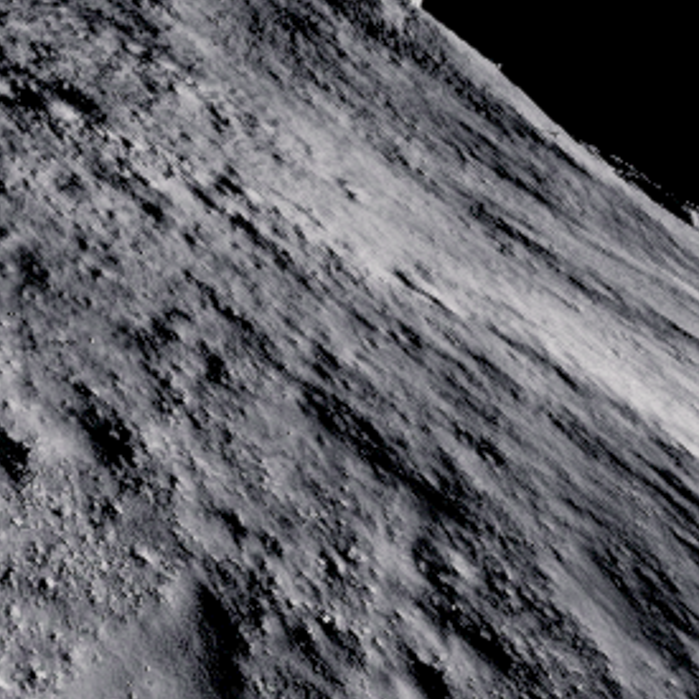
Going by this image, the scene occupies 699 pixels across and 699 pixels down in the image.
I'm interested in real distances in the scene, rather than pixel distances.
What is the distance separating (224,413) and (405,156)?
104 feet

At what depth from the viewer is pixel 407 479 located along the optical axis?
10.2m

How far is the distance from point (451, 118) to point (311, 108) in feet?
70.3

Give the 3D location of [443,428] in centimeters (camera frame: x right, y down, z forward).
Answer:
(141, 110, 1194)

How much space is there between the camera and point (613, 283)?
121 feet

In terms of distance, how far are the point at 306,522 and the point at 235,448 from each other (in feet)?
3.80

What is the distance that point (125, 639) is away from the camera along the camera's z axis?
6184 mm

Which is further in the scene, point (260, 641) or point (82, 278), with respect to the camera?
point (82, 278)

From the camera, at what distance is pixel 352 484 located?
9.47 meters

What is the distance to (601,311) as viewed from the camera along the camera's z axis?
2894 cm

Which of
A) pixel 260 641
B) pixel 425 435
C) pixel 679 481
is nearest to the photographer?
pixel 260 641

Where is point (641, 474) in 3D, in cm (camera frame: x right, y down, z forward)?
(520, 215, 1433)

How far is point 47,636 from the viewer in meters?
5.90

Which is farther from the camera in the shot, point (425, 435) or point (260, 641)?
point (425, 435)

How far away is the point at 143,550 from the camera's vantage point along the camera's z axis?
701 centimetres

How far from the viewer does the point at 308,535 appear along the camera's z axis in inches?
325

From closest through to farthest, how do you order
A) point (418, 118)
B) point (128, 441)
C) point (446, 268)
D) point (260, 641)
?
point (260, 641) → point (128, 441) → point (446, 268) → point (418, 118)

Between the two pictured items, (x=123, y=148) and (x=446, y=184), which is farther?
(x=446, y=184)

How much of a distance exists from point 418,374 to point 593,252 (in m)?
31.9

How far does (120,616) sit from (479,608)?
383 cm

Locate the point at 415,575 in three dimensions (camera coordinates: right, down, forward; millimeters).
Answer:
(708, 2269, 8551)

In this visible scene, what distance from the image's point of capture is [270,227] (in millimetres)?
17349

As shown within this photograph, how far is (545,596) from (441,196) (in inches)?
1065
